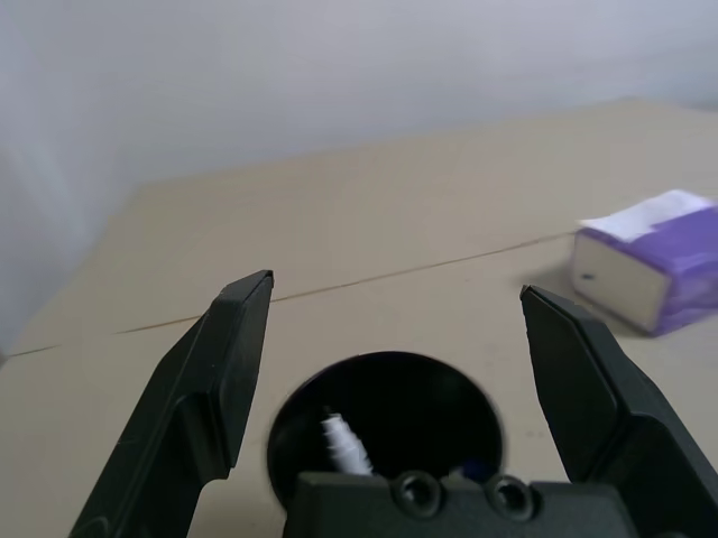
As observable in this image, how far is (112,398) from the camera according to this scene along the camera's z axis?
369mm

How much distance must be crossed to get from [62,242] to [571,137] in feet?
3.557

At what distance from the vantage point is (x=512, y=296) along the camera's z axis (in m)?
0.421

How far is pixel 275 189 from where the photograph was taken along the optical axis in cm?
79.6

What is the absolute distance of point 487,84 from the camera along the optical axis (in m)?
0.979

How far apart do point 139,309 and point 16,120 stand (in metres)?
0.636

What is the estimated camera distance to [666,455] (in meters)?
0.073

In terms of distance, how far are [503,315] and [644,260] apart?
0.118 m

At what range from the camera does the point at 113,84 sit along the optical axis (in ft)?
2.763

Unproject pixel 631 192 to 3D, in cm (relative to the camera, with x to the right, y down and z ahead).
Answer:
(36.9, -11.0, 59.5)

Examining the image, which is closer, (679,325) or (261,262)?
(679,325)

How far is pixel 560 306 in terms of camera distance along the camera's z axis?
0.344 ft

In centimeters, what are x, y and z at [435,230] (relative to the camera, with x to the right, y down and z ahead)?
(9.8, -5.5, 56.8)

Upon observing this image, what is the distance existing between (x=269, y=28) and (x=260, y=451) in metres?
0.819

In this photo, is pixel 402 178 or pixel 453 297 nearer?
pixel 453 297

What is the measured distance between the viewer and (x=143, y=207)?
815 millimetres

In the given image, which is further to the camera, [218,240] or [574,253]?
[218,240]

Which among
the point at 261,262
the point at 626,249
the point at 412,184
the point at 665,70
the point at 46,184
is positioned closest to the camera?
the point at 626,249

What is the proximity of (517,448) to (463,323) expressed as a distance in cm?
13.4

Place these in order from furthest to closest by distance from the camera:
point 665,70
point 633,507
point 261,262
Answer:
point 665,70 > point 261,262 > point 633,507

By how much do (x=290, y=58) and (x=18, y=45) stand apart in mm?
484

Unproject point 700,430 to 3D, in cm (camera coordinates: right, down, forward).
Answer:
(21.1, 9.8, 27.1)

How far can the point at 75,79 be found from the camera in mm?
826
